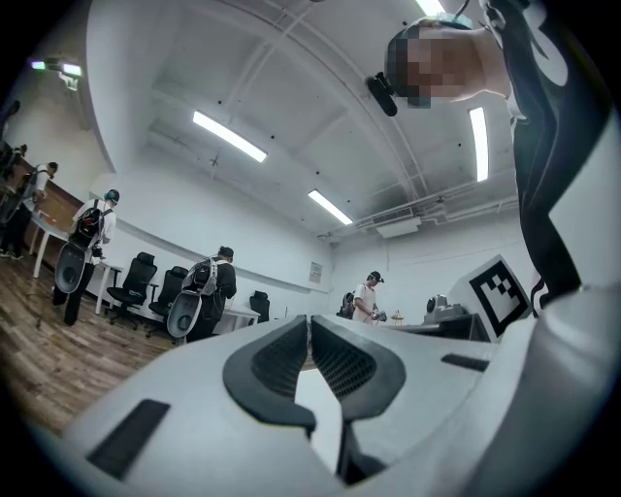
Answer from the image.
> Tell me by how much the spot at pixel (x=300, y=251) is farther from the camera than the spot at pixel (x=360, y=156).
About 1.58 m.
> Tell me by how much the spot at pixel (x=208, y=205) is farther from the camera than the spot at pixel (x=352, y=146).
About 0.41 m.
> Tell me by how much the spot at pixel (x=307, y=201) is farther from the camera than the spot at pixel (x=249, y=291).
About 0.49 m.
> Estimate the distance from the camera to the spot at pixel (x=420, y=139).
About 1.65 m.
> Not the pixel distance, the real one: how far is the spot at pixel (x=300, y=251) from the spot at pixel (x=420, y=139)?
About 3.43 m.
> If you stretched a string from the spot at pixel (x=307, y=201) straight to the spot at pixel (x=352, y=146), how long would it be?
About 1.58 m.
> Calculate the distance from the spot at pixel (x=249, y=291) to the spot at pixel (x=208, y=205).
About 1.91 m.
